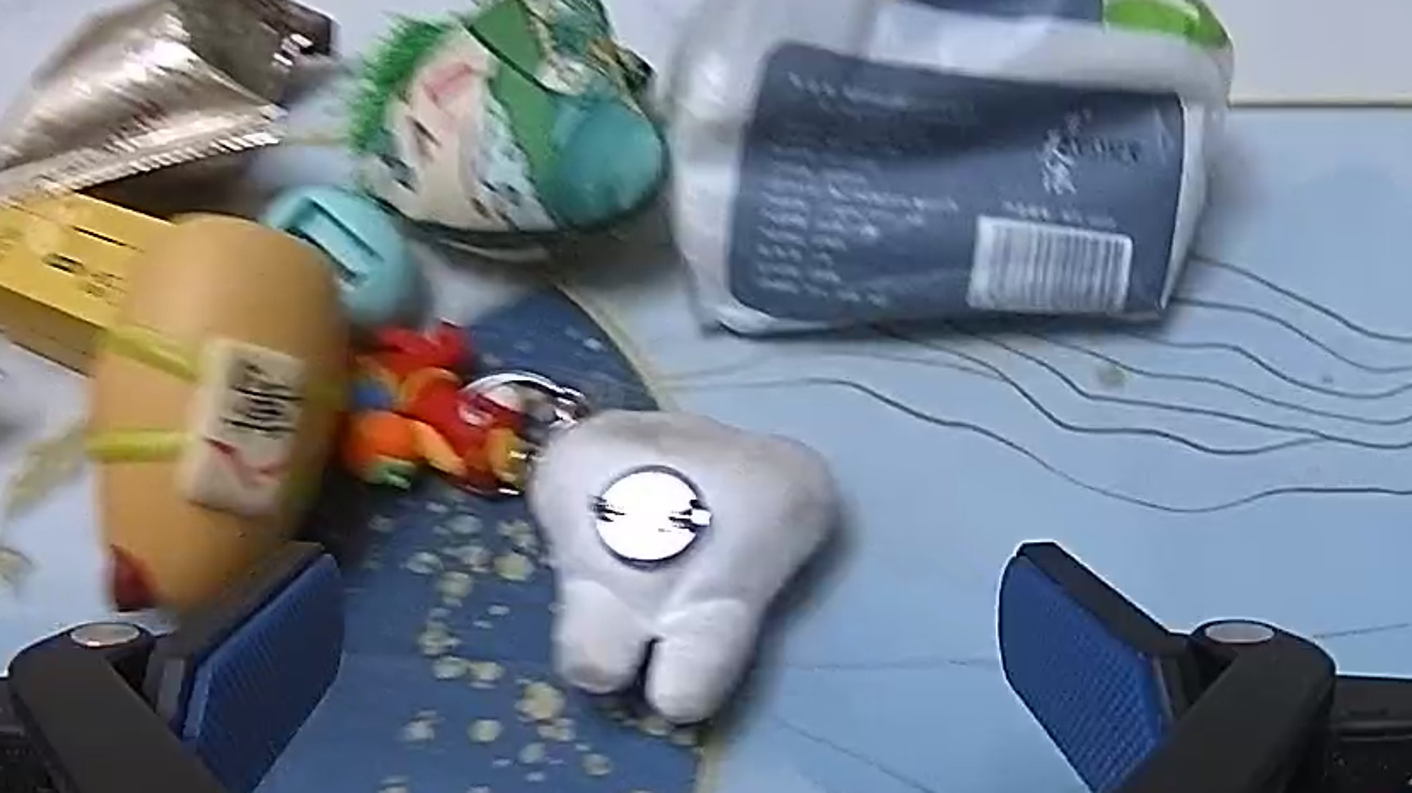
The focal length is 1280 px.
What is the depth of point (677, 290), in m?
0.283
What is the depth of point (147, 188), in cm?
32.6
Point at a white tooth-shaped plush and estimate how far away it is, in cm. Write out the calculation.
Pixel: (671, 526)
Opposite edges: (614, 689), (711, 419)
Size in the image = √((711 - 614)² + (689 - 419)²) = 287 px
Physical size ≈ 5.0 cm
Distance from the camera = focal length × physical size / size in the image = 1280 × 5.0 / 287 = 22.3 cm
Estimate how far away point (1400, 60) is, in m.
0.312
